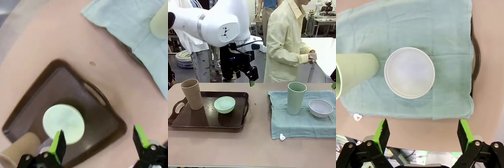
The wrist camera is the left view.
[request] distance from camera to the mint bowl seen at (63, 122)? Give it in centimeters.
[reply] Approximately 33.3cm.
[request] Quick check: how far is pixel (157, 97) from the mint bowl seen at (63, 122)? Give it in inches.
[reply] 10.8in or so.
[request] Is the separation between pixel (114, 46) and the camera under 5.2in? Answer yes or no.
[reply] no
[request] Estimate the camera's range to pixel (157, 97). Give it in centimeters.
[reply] About 32.3cm.
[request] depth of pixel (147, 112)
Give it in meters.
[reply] Around 0.334m.
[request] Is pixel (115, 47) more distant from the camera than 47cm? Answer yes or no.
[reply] no
